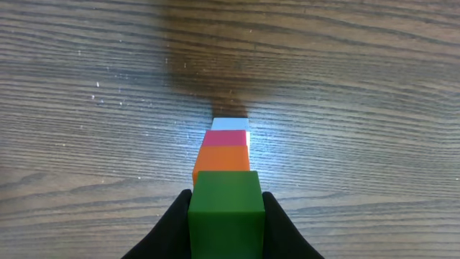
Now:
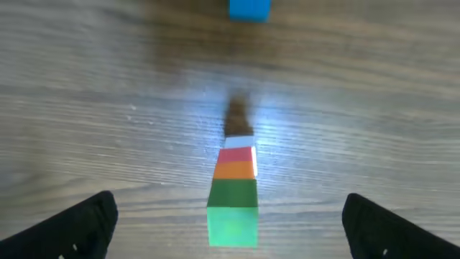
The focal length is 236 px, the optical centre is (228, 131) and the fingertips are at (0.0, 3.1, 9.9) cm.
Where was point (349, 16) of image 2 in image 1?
out of view
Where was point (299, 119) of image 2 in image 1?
[301, 96]
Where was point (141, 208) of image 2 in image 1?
[114, 207]
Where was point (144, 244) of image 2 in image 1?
[121, 248]
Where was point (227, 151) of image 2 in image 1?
[214, 134]
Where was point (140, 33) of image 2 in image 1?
out of view
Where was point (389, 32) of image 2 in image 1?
out of view
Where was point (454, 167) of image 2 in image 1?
out of view
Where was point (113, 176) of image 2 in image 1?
[78, 170]
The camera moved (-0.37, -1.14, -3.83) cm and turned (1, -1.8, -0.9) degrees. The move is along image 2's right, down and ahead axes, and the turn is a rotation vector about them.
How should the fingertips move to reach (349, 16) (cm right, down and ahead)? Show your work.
Same point in image 1: out of view, so can't triangulate
Depth ≈ 17.9 cm
Right of the camera = (x − centre x) × depth ÷ focal length = (349 − 228) × 17.9 ÷ 236 = 9.2 cm
Down from the camera = (y − centre y) × depth ÷ focal length = (16 − 131) × 17.9 ÷ 236 = -8.7 cm
From the fingertips = (right, down, depth) − fingertips = (9.2, -8.7, 17.9) − (0.0, 3.1, 9.9) = (9.2, -11.8, 8.0) cm
Between the fingers? no
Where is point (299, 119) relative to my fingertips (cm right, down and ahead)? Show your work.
Same point in image 1: (301, 96)
Lens distortion: small
Without the rotation = (301, 96) rotated by (-1, 1.8, 0.9) degrees = (310, 101)
Shift in y = 101 − 119 = -18 px
Pixels from centre = 101 − 131 = -30 px
Depth = (focal length × move down − pixels from centre × move ahead) ÷ shift = (236 × (-1.14) − (-30) × (-3.83)) ÷ (-18) = (-269.04 − 114.9) ÷ (-18) = -383.94 ÷ (-18) = 21.3 cm
Right of the camera = (x − centre x) × depth ÷ focal length = (299 − 228) × 21.3 ÷ 236 = 6.4 cm
Down from the camera = (y − centre y) × depth ÷ focal length = (119 − 131) × 21.3 ÷ 236 = -1.1 cm
From the fingertips = (right, down, depth) − fingertips = (6.4, -1.1, 21.3) − (0.0, 3.1, 9.9) = (6.4, -4.2, 11.4) cm
Between the fingers? no
